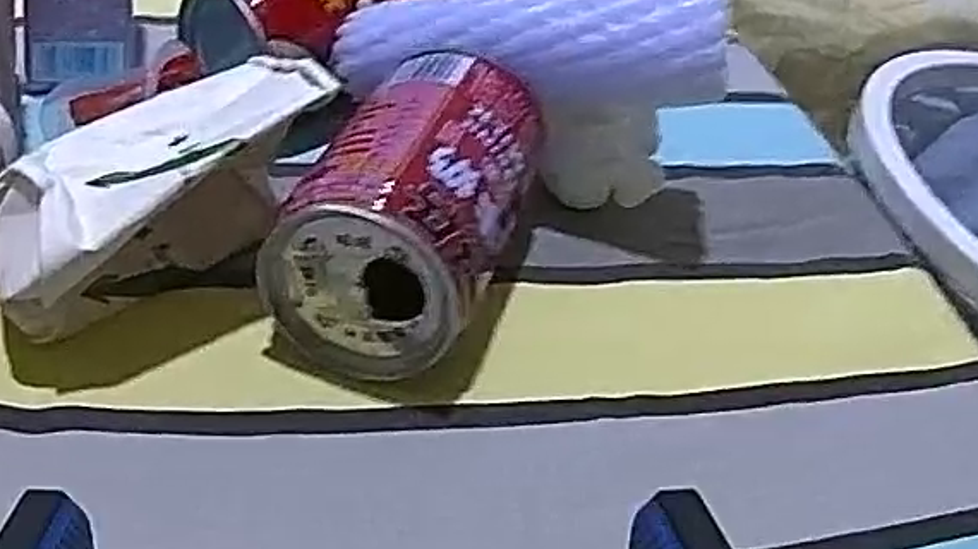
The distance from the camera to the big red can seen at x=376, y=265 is 23.5cm.
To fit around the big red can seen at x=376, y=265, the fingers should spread 4.6cm.
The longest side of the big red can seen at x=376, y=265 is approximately 9.0cm.
